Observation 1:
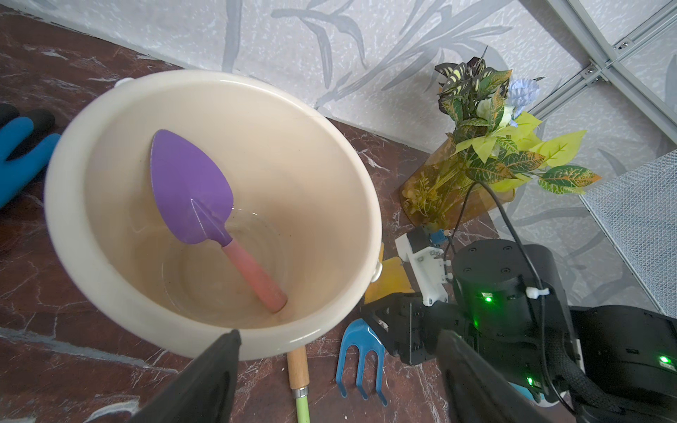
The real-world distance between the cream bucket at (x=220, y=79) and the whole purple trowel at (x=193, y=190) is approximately 10 centimeters.
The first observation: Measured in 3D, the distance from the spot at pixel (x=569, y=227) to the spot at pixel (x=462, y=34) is 54 centimeters.
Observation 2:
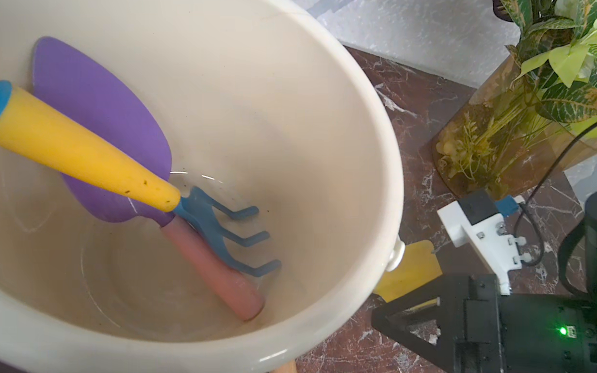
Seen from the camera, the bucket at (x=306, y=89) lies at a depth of 24 centimeters.
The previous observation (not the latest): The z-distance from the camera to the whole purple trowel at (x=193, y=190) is 22 centimeters.
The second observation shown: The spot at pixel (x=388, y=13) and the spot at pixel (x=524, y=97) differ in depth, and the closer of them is the spot at pixel (x=524, y=97).
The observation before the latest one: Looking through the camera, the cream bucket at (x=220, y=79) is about 20 centimeters away.
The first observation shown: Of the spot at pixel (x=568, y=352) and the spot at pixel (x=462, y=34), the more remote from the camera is the spot at pixel (x=462, y=34).
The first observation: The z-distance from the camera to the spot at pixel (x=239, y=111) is 23 centimeters.
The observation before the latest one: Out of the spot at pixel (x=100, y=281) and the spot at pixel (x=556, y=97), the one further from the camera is the spot at pixel (x=556, y=97).
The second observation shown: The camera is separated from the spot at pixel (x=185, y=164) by 32 centimeters.
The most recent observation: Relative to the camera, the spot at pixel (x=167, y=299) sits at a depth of 27 centimeters.
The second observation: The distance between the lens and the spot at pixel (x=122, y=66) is 23 centimeters.
